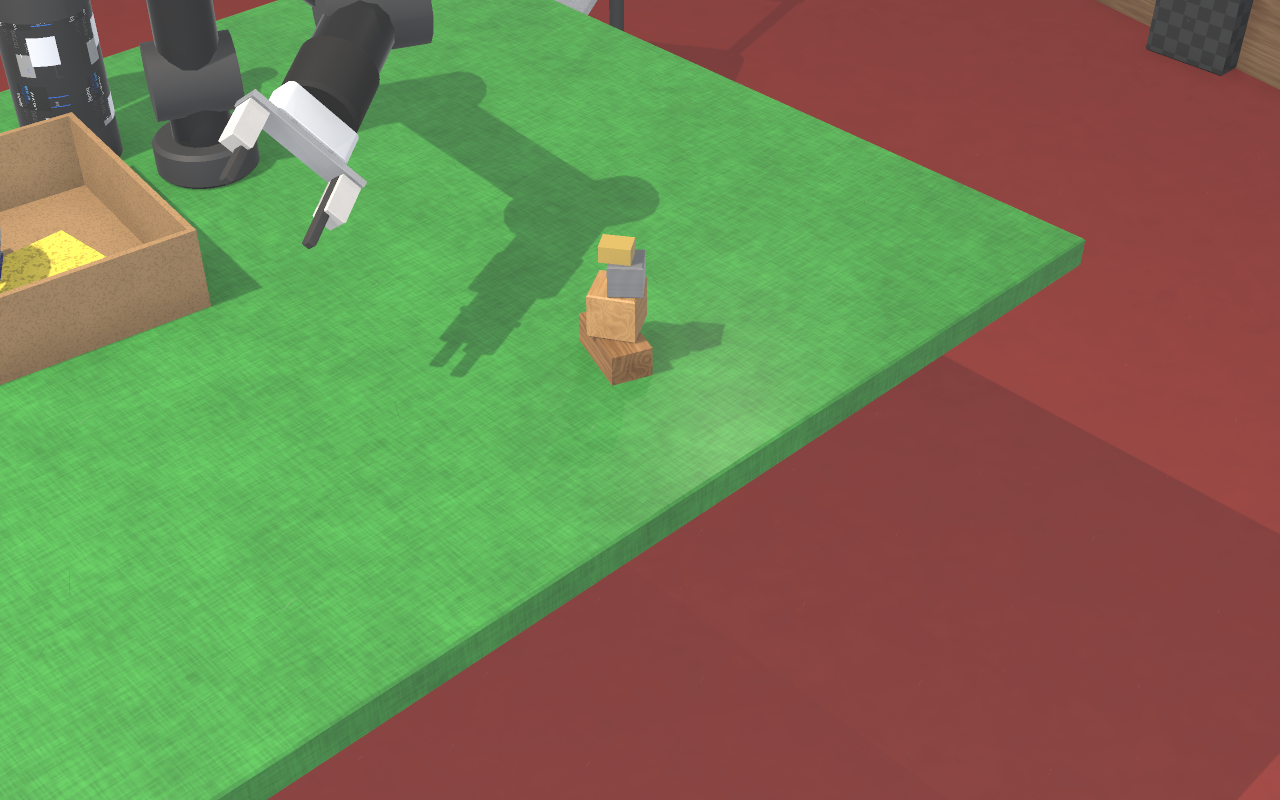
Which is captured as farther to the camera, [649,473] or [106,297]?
[106,297]

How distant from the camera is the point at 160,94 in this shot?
55.78 inches

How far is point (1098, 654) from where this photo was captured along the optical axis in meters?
2.09

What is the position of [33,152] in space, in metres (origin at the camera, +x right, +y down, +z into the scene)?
(-0.553, -0.226, 1.430)

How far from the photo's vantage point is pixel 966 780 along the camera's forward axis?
1927 mm

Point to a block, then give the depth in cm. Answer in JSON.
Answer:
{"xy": [614, 312], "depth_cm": 122.4}

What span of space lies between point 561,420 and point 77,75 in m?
0.61

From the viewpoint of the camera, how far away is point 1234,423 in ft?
8.16

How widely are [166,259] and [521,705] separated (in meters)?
0.93

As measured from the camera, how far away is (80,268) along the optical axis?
48.49 inches

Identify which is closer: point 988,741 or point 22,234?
point 22,234

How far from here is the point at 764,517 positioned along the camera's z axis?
90.82 inches

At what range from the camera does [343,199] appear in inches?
44.76

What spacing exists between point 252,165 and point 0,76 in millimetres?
2253

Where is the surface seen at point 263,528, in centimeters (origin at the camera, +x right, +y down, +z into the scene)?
(-26.5, 9.0, 110.5)

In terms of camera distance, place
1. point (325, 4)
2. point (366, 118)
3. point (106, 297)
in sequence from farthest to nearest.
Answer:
point (366, 118) > point (106, 297) > point (325, 4)

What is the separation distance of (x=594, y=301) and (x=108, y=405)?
38.5 cm

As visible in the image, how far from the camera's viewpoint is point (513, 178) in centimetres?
149.7
